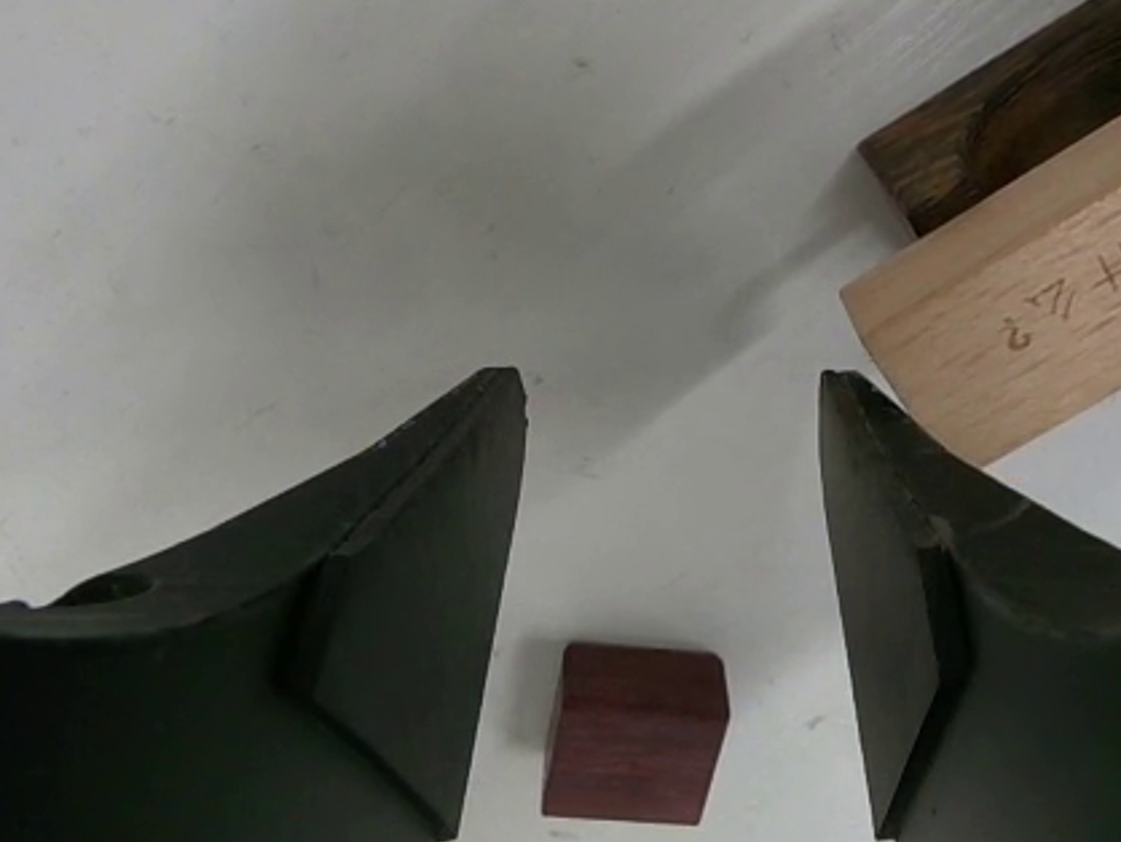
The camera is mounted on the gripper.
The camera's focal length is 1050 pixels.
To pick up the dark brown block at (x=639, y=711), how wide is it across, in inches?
Approximately 1.2 inches.
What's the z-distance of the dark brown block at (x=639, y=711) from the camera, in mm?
Depth: 180 millimeters.
